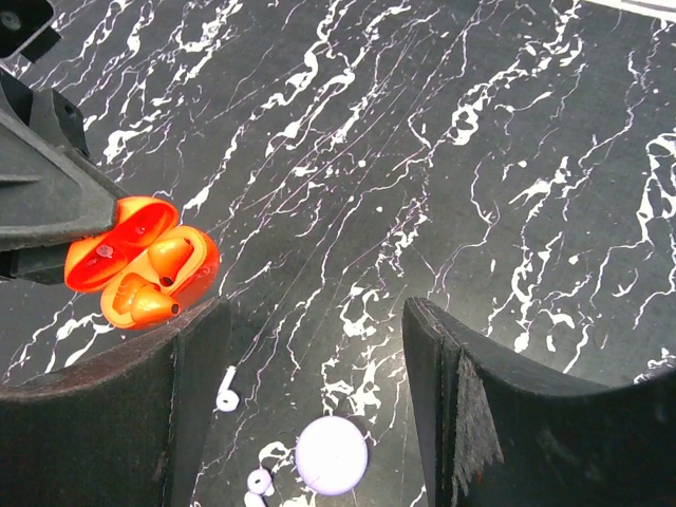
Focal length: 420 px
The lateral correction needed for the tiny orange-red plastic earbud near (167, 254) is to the left.
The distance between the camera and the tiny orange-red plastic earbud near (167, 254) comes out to 15 centimetres.
